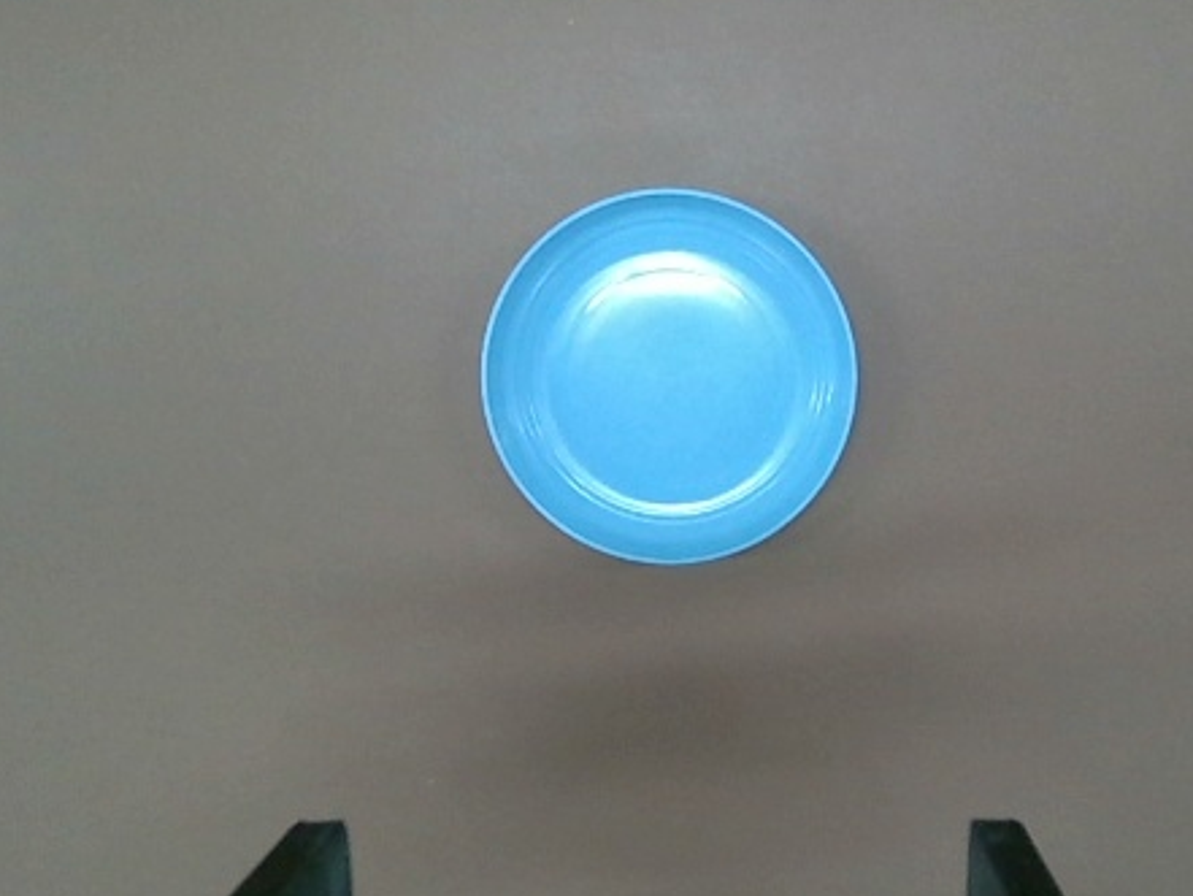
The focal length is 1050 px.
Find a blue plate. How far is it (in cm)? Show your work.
Location: (669, 374)
Edge pixels: (482, 376), (856, 376)
Size in pixels = 856 - 482 = 374 px
Real size ≈ 19.7 cm
Depth = focal length × real size / size in pixels = 1050 × 19.7 / 374 = 55.3 cm
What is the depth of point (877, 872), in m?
0.61
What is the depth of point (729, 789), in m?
0.60
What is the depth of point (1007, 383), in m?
0.58
